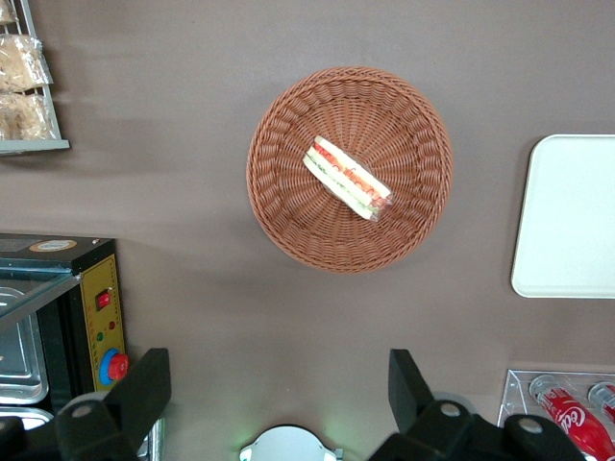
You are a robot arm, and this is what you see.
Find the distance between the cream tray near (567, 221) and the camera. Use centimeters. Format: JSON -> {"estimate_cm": 59.2}
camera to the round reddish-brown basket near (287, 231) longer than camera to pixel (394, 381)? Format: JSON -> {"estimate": true}
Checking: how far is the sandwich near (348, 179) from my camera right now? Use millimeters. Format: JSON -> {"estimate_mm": 492}
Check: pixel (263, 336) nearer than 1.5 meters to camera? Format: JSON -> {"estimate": true}
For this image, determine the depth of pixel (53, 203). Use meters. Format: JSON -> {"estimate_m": 0.611}
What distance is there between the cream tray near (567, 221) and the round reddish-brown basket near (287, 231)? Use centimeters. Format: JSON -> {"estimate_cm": 44.6}
